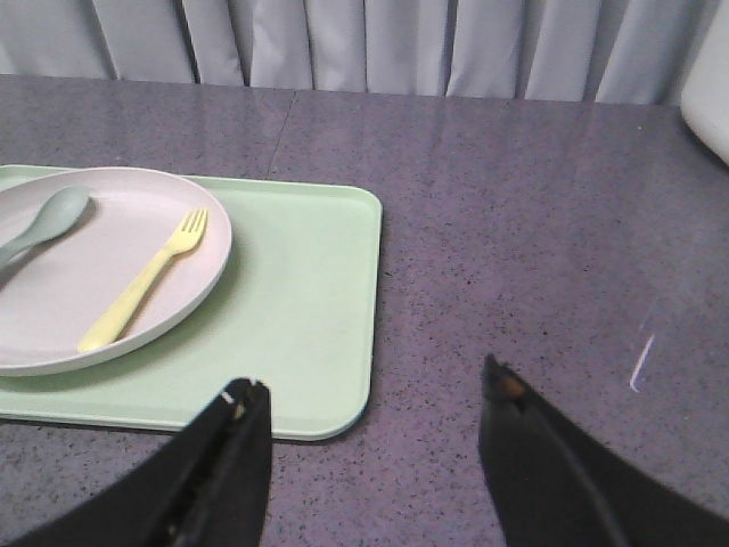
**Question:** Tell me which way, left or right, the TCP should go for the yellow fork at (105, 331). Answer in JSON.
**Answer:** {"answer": "left"}

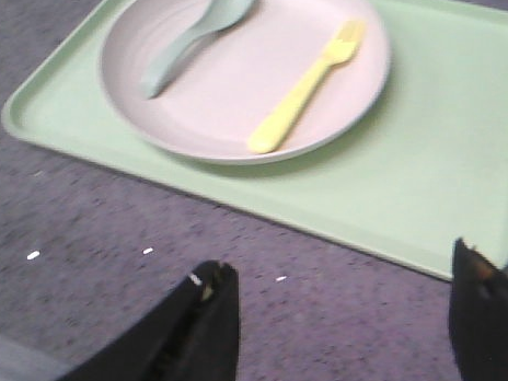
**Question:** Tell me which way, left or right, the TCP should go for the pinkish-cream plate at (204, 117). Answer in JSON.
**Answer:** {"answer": "left"}

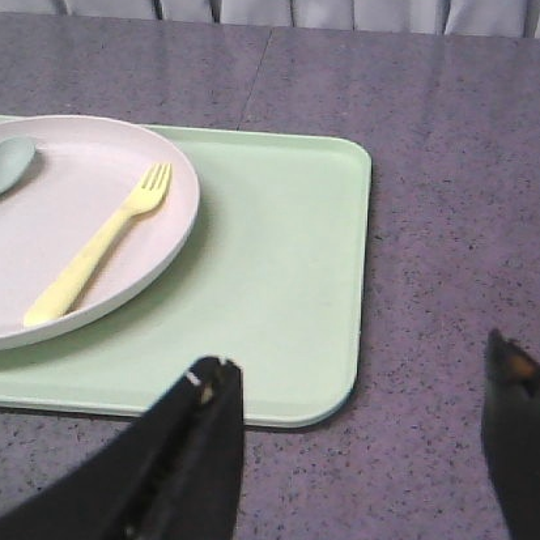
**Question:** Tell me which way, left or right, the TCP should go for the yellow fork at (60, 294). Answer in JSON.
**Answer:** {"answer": "left"}

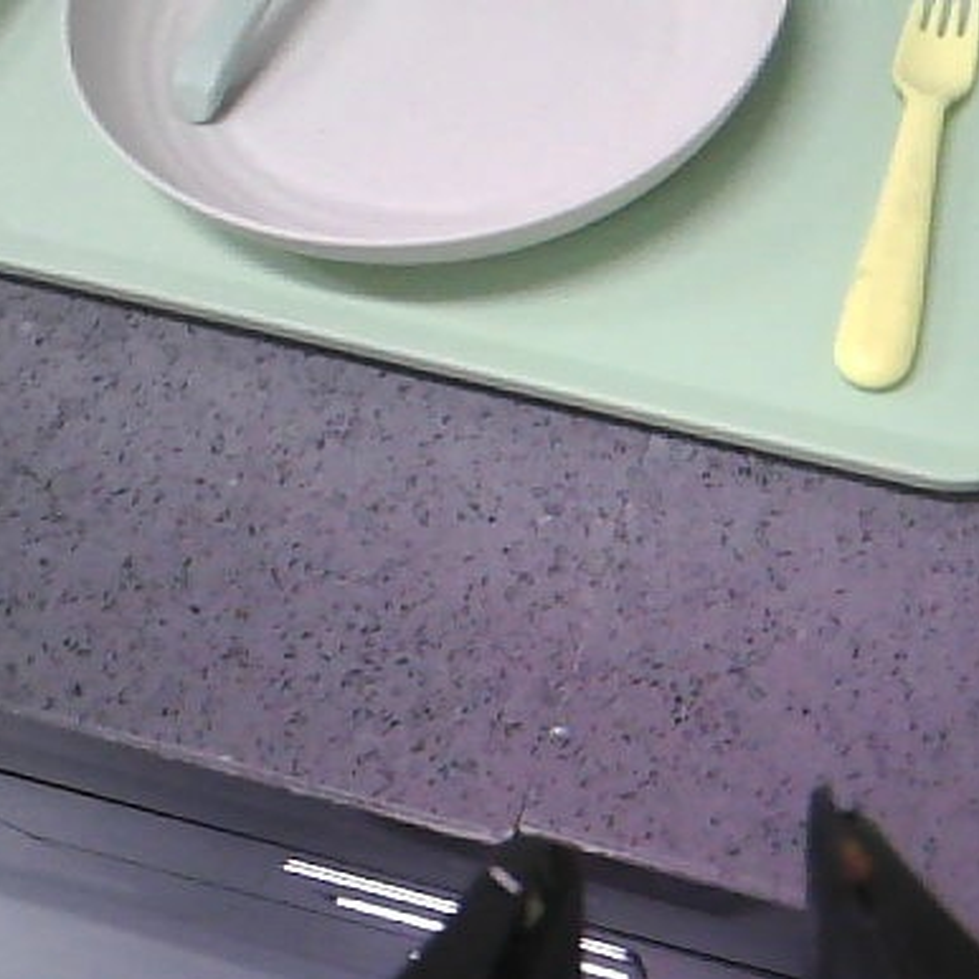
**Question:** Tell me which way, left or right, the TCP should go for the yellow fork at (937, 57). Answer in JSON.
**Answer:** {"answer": "right"}

